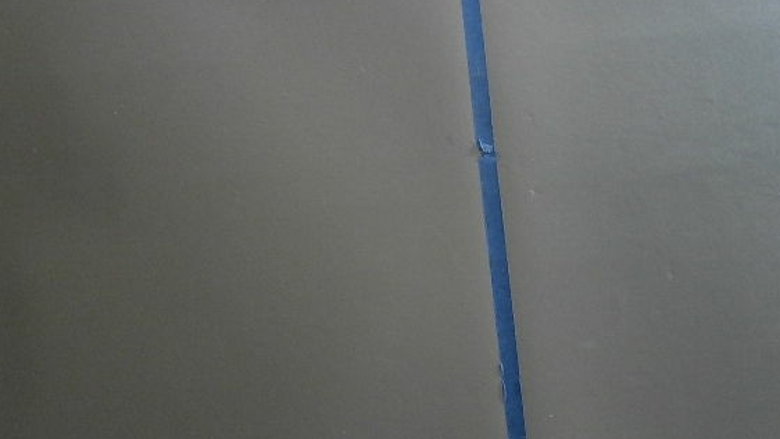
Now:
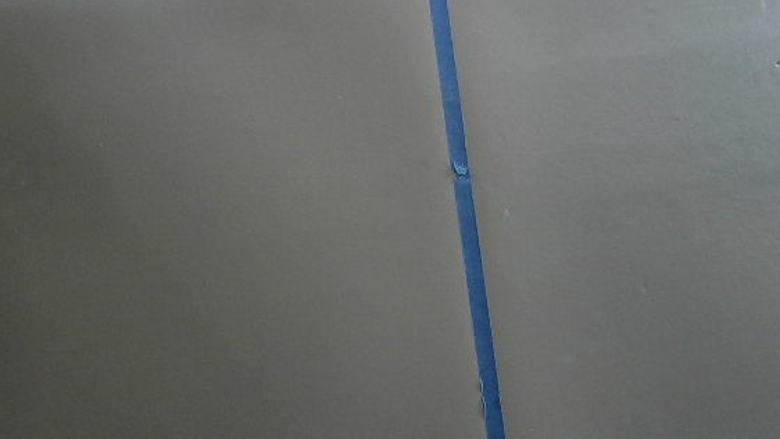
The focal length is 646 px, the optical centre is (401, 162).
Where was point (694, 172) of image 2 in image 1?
[726, 157]
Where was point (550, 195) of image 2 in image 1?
[577, 176]
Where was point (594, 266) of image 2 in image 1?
[621, 250]
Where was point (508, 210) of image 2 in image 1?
[534, 190]
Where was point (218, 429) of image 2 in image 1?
[231, 408]
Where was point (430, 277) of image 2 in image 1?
[452, 257]
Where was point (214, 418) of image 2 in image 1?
[227, 396]
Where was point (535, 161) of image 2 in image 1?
[563, 141]
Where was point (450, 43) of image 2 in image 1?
[478, 16]
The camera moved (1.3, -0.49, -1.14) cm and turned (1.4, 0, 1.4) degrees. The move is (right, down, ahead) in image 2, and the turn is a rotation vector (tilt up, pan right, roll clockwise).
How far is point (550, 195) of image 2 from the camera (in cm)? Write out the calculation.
Match in image 1: (577, 176)
Lens distortion: small
Corrected for the turn = (577, 176) rotated by (-1.4, 0, -1.4) degrees = (578, 187)
Shift in x = 578 − 550 = 28 px
Pixels from centre = 578 − 401 = 177 px
Depth = (focal length × move right − pixels from centre × move ahead) ÷ shift = (646 × 1.3 − 177 × (-1.14)) ÷ 28 = (839.8 − (-201.78)) ÷ 28 = 1041.58 ÷ 28 = 37.2 cm
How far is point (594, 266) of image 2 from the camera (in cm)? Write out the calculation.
Match in image 1: (621, 250)
Lens distortion: small
Corrected for the turn = (621, 250) rotated by (-1.4, 0, -1.4) degrees = (624, 261)
Shift in x = 624 − 594 = 30 px
Pixels from centre = 624 − 401 = 223 px
Depth = (focal length × move right − pixels from centre × move ahead) ÷ shift = (646 × 1.3 − 223 × (-1.14)) ÷ 30 = (839.8 − (-254.22)) ÷ 30 = 1094.02 ÷ 30 = 36.5 cm
